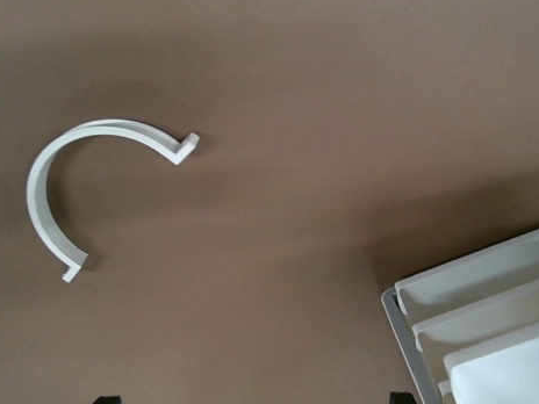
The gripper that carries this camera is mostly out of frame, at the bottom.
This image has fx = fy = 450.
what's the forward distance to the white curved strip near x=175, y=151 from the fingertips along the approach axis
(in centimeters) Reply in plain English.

I'd say 24.2 centimeters.

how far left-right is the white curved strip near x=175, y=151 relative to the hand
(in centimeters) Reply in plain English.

For the white curved strip near x=175, y=151: 8.8 centimeters left.

